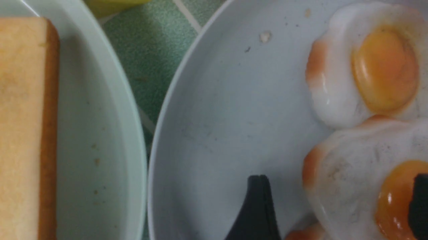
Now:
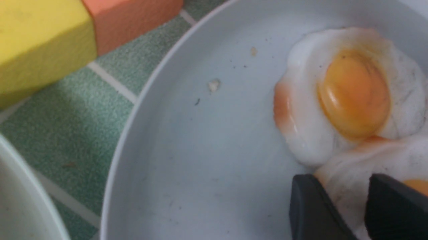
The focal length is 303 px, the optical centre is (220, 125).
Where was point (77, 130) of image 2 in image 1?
[152, 49]
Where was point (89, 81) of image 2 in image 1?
[168, 10]
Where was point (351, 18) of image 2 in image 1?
out of view
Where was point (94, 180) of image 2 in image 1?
[158, 96]
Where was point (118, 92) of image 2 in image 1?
[191, 24]
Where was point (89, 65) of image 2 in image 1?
out of view
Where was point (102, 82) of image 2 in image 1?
[179, 12]
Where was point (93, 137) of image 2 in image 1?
[164, 58]
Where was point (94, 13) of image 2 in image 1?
out of view
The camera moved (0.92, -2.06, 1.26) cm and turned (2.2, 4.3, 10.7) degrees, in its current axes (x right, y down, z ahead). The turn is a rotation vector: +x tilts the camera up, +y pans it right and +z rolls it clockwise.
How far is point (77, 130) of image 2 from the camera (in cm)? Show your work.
Match in image 1: (152, 49)
Lens distortion: small
Corrected for the turn = (152, 49) rotated by (-2.2, -4.3, -10.7) degrees = (116, 76)
Parallax in y = 76 - 130 = -54 px
Pixels from centre = 76 - 125 = -49 px
Depth = (focal length * move down - pixels from centre * move ahead) / parallax = (303 * (-2.06) - (-49) * 1.26) / (-54) = (-624.18 - (-61.74)) / (-54) = -562.44 / (-54) = 10.4 cm
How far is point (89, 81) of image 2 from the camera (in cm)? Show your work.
Match in image 1: (168, 10)
Lens distortion: small
Corrected for the turn = (168, 10) rotated by (-2.2, -4.3, -10.7) degrees = (126, 35)
Parallax in y = 35 - 81 = -46 px
Pixels from centre = 35 - 125 = -90 px
Depth = (focal length * move down - pixels from centre * move ahead) / parallax = (303 * (-2.06) - (-90) * 1.26) / (-46) = (-624.18 - (-113.4)) / (-46) = -510.78 / (-46) = 11.1 cm
